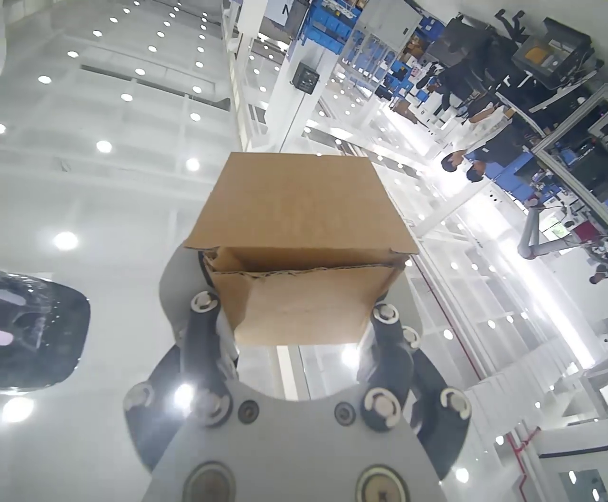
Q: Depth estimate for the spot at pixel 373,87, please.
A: 19.2ft
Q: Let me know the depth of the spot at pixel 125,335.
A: 19.8ft
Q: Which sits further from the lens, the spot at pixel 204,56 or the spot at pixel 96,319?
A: the spot at pixel 204,56
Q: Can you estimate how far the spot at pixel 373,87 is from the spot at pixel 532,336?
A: 37.2ft
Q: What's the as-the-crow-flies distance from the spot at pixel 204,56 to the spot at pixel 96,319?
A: 46.0ft
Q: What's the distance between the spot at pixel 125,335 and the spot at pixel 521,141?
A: 28.7ft
